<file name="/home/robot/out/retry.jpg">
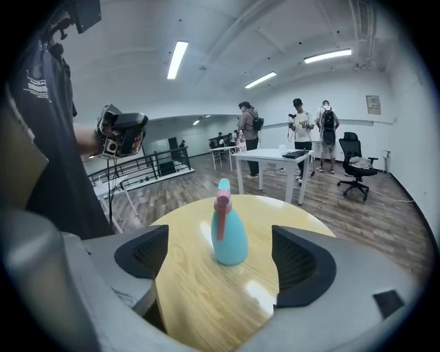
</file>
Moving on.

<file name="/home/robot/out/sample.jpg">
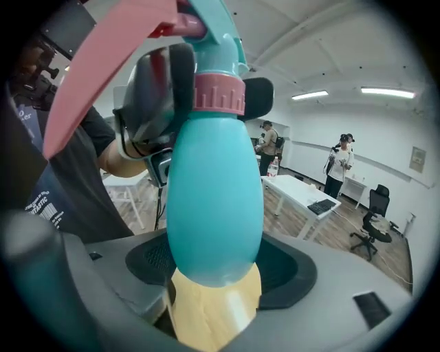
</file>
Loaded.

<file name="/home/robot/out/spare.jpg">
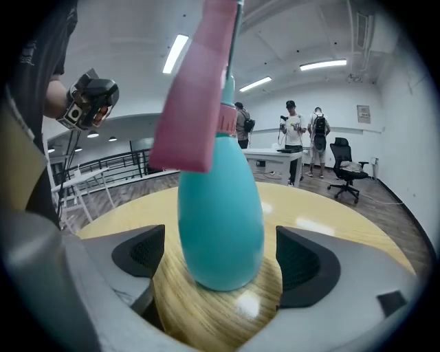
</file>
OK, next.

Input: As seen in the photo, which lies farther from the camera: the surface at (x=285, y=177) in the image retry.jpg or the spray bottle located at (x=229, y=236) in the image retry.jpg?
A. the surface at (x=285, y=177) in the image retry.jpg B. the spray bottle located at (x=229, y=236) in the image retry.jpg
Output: A
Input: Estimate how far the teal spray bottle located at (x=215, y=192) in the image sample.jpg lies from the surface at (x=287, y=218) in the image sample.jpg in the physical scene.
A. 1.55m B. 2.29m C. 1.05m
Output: B
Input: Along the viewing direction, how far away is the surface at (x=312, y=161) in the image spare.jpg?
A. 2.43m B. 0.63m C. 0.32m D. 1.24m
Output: A
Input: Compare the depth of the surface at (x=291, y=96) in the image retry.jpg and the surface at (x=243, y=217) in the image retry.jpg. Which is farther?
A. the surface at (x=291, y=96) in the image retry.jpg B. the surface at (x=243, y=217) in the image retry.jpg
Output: A
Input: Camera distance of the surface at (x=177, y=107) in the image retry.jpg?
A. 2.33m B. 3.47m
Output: B
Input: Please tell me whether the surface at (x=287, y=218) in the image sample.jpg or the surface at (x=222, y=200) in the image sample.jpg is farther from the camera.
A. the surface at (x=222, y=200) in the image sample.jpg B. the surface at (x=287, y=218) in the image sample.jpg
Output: B
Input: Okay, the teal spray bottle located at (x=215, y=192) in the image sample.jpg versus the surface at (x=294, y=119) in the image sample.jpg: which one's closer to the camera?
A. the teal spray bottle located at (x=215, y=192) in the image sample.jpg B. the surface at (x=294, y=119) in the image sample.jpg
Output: A
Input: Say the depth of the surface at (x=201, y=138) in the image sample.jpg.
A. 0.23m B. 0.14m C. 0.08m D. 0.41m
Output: C
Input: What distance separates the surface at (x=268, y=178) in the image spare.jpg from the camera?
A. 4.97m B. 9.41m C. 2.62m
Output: C
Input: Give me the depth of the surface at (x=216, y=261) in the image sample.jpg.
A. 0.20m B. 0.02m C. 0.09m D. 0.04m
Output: C
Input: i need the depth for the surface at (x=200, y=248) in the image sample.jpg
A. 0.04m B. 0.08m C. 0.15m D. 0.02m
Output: B
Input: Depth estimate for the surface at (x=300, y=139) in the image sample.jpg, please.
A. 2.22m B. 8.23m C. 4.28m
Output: C
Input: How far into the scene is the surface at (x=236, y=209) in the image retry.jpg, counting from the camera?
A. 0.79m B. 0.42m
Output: B
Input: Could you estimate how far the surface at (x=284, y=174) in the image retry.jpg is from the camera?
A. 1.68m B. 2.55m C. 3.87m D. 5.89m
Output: B
